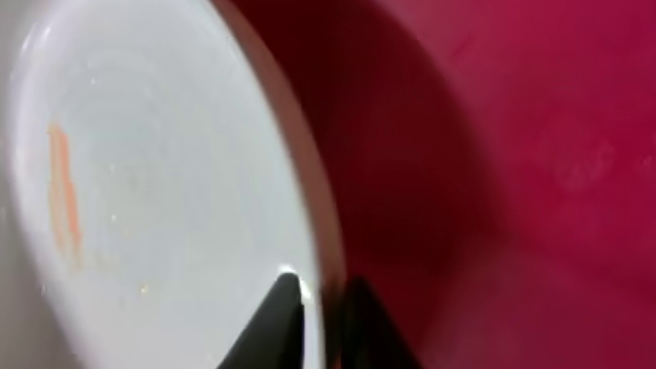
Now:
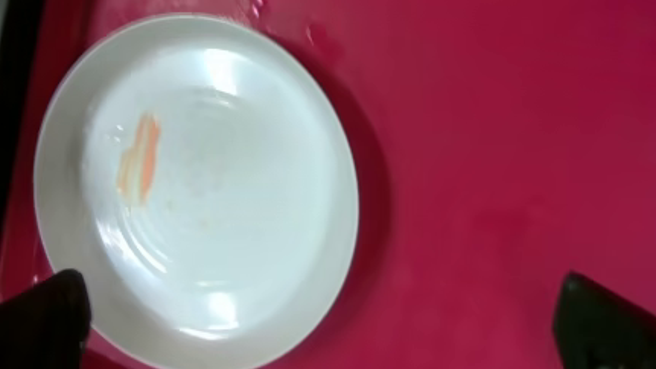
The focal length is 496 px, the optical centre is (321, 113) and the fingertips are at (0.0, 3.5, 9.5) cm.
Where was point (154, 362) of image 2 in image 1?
out of view
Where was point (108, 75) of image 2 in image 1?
[1, 87]
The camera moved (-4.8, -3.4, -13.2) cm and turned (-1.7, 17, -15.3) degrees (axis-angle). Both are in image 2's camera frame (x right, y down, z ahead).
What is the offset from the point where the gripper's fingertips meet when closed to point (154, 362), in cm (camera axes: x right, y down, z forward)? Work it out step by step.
Match in image 1: out of view, so can't triangulate
Estimated depth ≈ 26.2 cm
Right of the camera = (x − centre x) × depth / focal length = (154 − 321) × 26.2 / 496 = -8.8 cm
Down from the camera = (y − centre y) × depth / focal length = (362 − 113) × 26.2 / 496 = 13.2 cm
Offset = (right, down, depth) − fingertips = (-8.8, 13.2, 26.2) − (0.0, 3.5, 9.5) = (-8.8, 9.7, 16.7) cm
Between the fingers? no
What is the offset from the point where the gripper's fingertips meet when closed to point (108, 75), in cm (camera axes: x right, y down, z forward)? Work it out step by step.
Match in image 1: (1, 87)
Lens distortion: small
With the camera's turn undone = (1, 87) rotated by (1.7, -17, 15.3) degrees = (-238, -70)
Shift in x = -238 − 108 = -346 px
Pixels from centre = -238 − 321 = -559 px
Depth = (focal length × move right − pixels from centre × move ahead) / shift = (496 × (-4.8) − (-559) × (-13.2)) / (-346) = (-2380.8 − 7378.8) / (-346) = -9759.6 / (-346) = 28.2 cm
Right of the camera = (x − centre x) × depth / focal length = (108 − 321) × 28.2 / 496 = -12.1 cm
Down from the camera = (y − centre y) × depth / focal length = (75 − 113) × 28.2 / 496 = -2.2 cm
Offset = (right, down, depth) − fingertips = (-12.1, -2.2, 28.2) − (0.0, 3.5, 9.5) = (-12.1, -5.7, 18.7) cm
Between the fingers? no
